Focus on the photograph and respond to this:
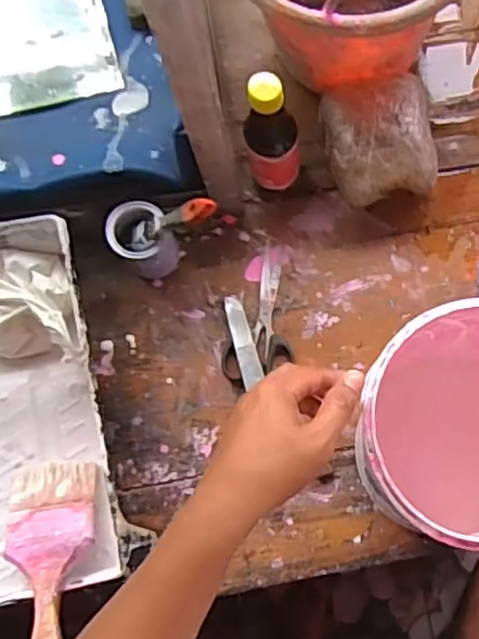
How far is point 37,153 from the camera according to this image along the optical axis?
0.703 metres

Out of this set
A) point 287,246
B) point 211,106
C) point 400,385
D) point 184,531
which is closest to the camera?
point 184,531

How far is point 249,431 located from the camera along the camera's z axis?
392mm

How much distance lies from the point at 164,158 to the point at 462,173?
312 mm

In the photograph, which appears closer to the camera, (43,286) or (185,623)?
(185,623)

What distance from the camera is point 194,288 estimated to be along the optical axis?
2.293ft

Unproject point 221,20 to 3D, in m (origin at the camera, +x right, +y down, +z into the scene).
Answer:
(-0.010, -0.328, 0.798)

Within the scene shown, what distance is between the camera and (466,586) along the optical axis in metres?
1.214

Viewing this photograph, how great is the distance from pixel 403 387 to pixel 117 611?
1.196 feet

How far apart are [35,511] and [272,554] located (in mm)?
217

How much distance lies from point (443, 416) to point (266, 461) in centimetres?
32.1

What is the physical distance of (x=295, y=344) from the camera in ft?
2.183

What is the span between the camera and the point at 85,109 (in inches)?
28.41

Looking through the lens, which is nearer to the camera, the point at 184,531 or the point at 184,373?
the point at 184,531

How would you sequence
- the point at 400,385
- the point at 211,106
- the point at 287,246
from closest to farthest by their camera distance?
the point at 211,106 < the point at 400,385 < the point at 287,246

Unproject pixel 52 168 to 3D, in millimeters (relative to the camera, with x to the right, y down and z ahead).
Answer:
(-171, -136, 690)

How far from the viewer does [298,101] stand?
0.750 meters

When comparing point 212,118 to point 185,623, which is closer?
point 185,623

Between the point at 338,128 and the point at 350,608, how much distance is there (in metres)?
0.959

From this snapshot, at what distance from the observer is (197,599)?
0.370 m

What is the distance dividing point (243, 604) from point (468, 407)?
78.3 cm

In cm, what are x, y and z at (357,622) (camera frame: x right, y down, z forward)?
(23.6, 62.0, 120.6)

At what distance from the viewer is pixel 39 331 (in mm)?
655
